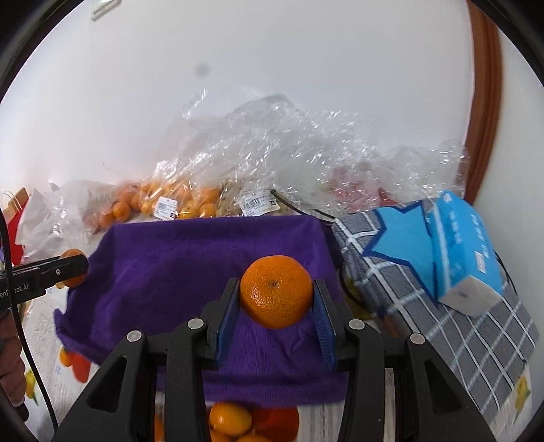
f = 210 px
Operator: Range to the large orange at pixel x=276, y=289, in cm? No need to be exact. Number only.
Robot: 11
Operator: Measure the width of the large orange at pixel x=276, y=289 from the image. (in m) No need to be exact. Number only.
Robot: 0.04
